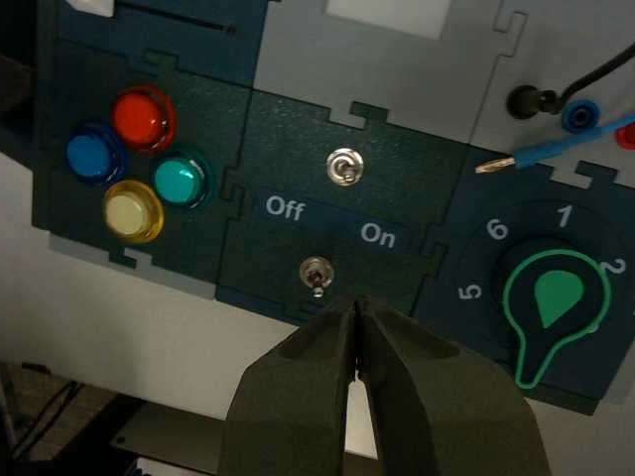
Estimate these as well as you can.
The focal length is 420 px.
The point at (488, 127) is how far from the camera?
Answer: about 17.8 cm
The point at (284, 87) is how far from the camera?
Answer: about 18.9 cm
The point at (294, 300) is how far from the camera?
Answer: about 21.6 cm
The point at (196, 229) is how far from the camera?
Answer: about 21.5 cm
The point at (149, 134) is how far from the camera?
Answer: about 19.7 cm
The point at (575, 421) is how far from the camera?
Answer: about 28.1 cm
